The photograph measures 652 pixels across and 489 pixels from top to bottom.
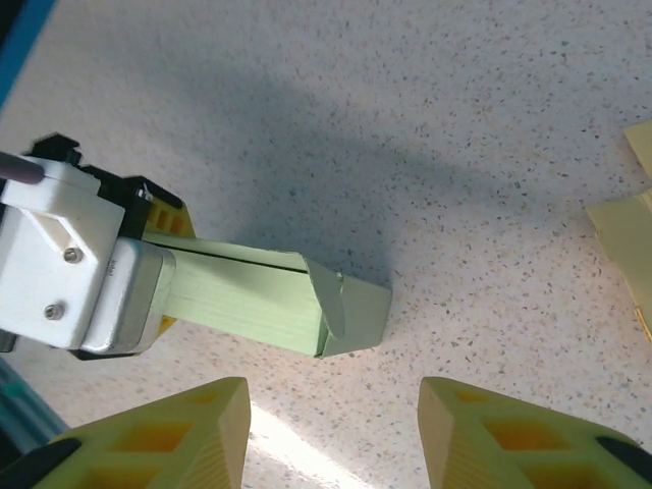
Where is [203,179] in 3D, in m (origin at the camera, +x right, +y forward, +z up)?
(-0.114, 0.366, 0.063)

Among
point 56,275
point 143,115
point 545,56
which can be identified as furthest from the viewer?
point 143,115

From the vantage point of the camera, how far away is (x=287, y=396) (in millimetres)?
293

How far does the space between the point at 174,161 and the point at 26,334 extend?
277 mm

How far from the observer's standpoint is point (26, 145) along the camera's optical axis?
480 millimetres

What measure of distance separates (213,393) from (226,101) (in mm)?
346

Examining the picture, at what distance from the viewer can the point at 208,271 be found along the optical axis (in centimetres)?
21.2

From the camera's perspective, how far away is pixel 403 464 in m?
0.256

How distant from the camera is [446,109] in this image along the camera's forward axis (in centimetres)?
29.4

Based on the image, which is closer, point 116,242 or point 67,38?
point 116,242

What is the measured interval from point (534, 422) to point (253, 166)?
0.313 metres

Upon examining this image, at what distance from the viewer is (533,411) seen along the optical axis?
71 millimetres

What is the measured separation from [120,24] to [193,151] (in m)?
0.219

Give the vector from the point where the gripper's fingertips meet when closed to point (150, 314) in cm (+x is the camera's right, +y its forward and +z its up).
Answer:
(-6.8, 5.6, 1.0)

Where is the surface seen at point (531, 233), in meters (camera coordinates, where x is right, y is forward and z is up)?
(0.131, 0.256, 0.010)

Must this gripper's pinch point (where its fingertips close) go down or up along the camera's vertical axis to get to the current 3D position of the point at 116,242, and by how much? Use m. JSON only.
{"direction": "up", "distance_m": 0.037}

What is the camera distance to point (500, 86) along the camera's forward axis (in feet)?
0.927

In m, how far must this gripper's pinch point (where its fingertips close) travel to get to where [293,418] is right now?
0.216

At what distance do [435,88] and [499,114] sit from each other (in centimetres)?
5.3

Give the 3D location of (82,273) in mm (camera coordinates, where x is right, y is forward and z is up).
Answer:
(-83, 133, -8)

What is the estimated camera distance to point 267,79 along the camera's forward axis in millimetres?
362

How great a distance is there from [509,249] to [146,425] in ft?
0.798

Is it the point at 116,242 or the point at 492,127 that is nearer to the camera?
the point at 116,242

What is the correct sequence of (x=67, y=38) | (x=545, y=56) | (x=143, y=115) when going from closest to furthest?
(x=545, y=56)
(x=143, y=115)
(x=67, y=38)

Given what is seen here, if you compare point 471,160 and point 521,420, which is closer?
point 521,420

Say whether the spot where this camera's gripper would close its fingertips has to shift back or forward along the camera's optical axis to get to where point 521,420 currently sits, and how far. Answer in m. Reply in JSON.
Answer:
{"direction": "back", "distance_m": 0.023}

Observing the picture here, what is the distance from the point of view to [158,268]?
0.149 meters
